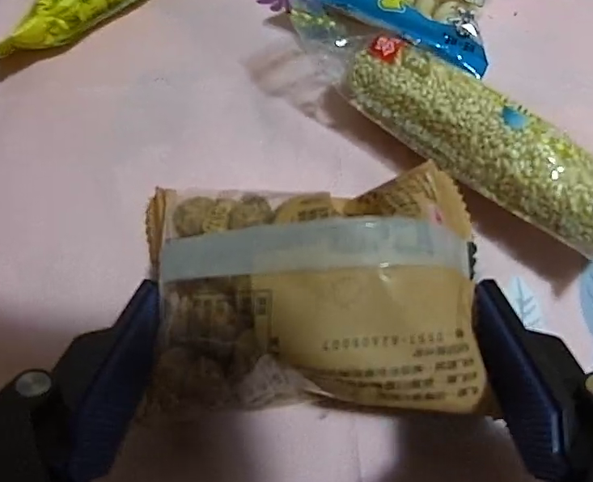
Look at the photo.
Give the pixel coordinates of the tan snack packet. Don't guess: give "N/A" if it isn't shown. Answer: <316, 313>
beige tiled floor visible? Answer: no
